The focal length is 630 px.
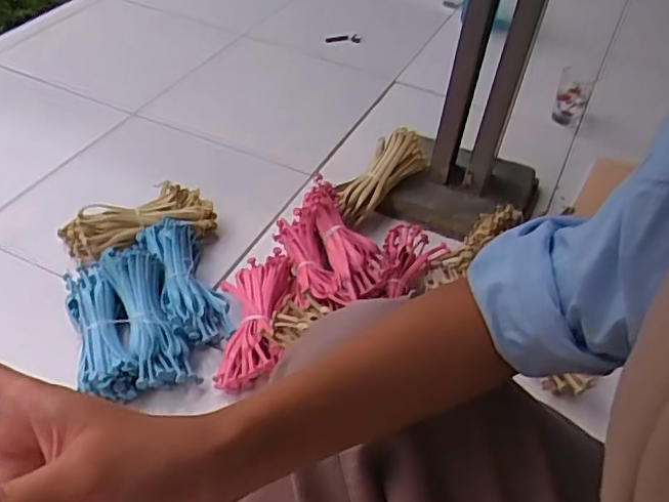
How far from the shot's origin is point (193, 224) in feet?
3.04

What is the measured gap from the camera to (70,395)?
0.25m

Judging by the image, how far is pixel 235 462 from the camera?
0.868 ft

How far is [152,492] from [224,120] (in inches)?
52.36

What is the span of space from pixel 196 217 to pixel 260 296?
0.577 ft

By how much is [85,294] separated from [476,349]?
62.1cm

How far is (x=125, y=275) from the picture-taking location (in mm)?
827

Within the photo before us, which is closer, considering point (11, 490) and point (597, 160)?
point (11, 490)

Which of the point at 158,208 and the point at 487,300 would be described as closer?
the point at 487,300

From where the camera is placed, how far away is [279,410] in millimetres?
284

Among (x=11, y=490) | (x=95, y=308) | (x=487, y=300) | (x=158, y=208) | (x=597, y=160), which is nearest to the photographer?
(x=11, y=490)

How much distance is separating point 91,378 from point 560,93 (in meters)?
0.97

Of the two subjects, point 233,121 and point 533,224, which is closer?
point 533,224

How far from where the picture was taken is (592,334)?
31.1 centimetres

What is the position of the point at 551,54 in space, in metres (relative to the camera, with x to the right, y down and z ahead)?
(0.386, -0.349, 1.121)

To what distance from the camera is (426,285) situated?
89.3 cm

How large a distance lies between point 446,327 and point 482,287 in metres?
0.03

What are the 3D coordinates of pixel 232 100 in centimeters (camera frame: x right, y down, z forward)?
(-23.8, -34.9, 146.3)

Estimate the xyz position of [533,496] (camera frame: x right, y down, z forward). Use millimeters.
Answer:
(128, 158, 406)

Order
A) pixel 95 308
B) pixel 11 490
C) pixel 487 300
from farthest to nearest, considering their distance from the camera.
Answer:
1. pixel 95 308
2. pixel 487 300
3. pixel 11 490

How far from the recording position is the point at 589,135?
116.5cm

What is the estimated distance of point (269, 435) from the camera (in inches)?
10.93

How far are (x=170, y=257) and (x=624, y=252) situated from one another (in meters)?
0.69
